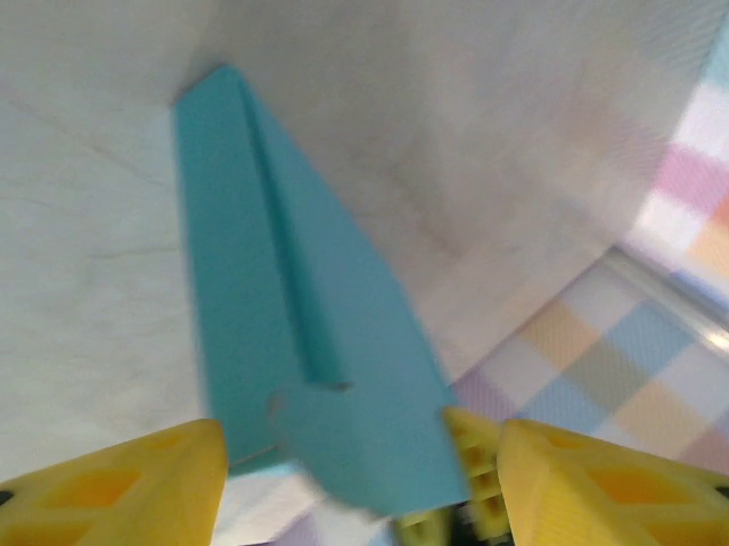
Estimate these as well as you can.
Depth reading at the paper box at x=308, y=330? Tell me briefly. Close to 120 millimeters.
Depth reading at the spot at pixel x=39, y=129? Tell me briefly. Close to 143 millimeters.
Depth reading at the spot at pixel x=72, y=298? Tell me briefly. Close to 190 millimeters.
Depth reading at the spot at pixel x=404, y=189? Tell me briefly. Close to 277 millimeters.
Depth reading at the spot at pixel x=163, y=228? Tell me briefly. Close to 194 millimeters.
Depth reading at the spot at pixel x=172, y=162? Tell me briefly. Close to 176 millimeters.
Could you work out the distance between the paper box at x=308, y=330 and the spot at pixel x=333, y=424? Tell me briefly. Estimated: 26 millimeters.
